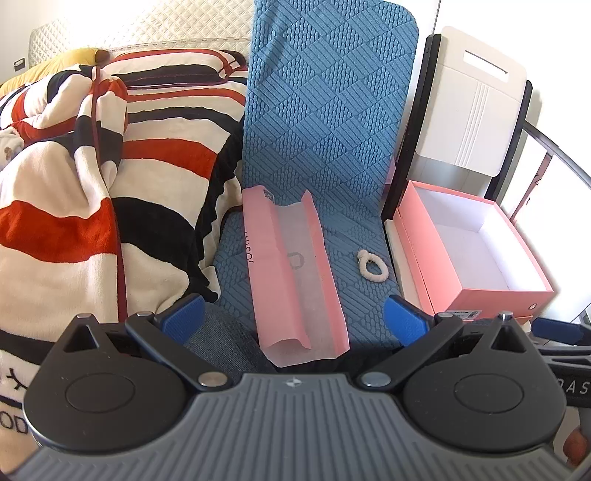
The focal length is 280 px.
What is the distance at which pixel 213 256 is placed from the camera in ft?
1.839

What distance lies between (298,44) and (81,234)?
0.510 meters

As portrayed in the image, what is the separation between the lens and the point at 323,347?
1.395ft

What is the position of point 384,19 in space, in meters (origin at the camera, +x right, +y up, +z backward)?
(0.173, 0.423, -0.435)

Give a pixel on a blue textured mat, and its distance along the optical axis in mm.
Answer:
[325,110], 589 mm

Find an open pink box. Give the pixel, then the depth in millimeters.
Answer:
(476, 255), 683 millimeters

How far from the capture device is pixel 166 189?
448 mm

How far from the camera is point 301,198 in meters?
0.693

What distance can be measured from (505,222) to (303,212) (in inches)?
23.01

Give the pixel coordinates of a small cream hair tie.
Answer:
(373, 263)

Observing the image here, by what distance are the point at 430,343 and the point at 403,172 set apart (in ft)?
2.360

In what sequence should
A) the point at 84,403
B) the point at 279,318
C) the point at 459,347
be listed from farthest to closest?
the point at 279,318 > the point at 459,347 > the point at 84,403

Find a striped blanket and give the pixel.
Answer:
(110, 177)

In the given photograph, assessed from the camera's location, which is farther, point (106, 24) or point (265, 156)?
point (106, 24)

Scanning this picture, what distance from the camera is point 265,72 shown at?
51.5 centimetres

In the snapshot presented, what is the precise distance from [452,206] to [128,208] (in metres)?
0.806

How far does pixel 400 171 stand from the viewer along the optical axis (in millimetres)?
725

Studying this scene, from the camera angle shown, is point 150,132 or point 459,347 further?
point 150,132

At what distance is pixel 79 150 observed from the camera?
35.0 centimetres

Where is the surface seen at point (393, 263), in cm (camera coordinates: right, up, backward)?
(22.9, -8.2, -65.8)

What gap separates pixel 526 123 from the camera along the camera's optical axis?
1.933 ft

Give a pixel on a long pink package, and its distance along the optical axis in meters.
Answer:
(291, 273), 0.513 meters
